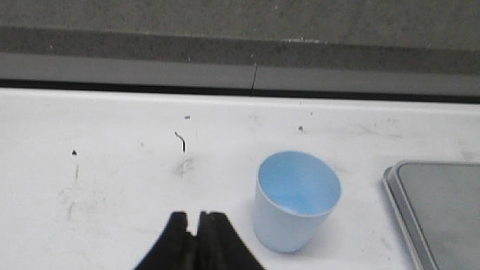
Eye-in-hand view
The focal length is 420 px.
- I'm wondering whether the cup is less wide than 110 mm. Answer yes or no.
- Yes.
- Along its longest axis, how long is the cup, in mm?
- Probably 100 mm.
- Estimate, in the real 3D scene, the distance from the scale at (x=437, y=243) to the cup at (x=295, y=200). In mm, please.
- Just about 135 mm.
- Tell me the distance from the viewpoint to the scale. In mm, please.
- 399 mm, roughly.
